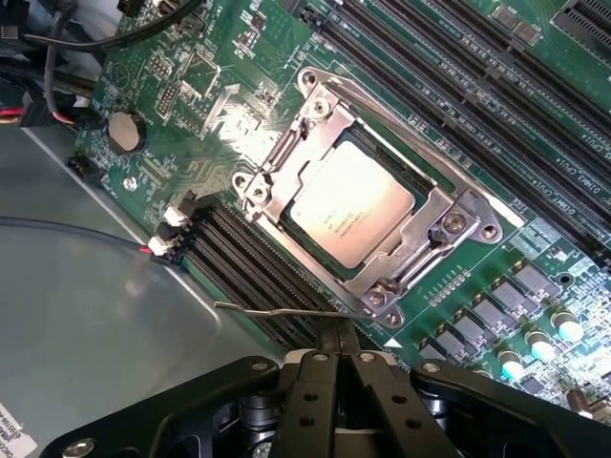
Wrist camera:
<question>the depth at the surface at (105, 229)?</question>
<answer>Estimated at 7.7 inches.</answer>
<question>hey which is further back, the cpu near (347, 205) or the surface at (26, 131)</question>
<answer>The surface at (26, 131) is farther.</answer>
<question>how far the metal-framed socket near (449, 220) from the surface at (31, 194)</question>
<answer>About 7.7 inches.</answer>
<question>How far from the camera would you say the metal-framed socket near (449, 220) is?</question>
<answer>I'd estimate 5.7 inches.</answer>
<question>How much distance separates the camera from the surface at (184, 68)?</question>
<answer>I'd estimate 6.9 inches.</answer>
